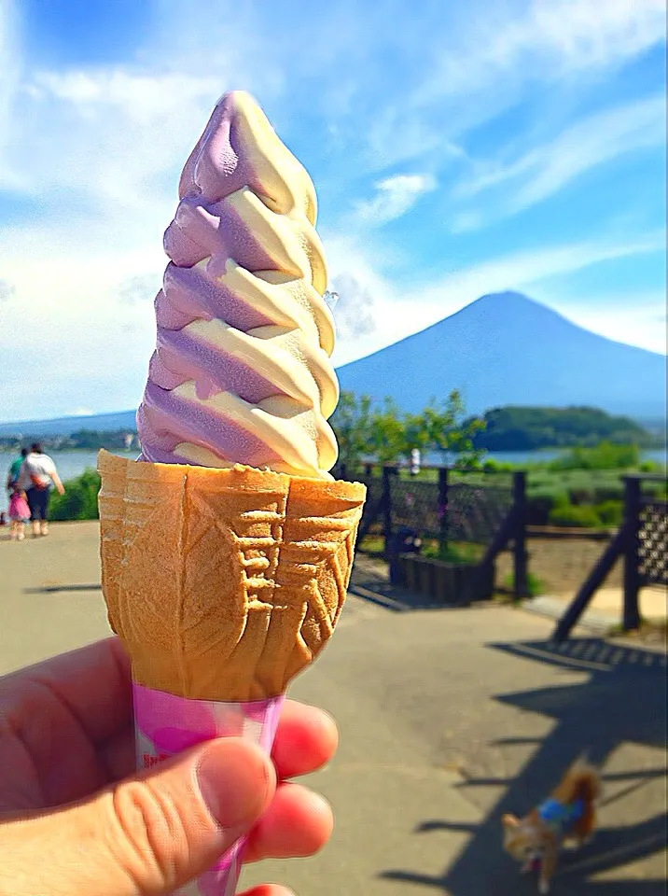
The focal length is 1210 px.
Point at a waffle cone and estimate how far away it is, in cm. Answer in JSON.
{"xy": [223, 572], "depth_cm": 33.6}
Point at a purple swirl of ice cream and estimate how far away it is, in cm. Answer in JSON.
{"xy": [243, 310], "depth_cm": 34.6}
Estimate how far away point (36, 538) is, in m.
0.417
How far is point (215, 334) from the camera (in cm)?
34.4
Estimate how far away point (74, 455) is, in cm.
40.5
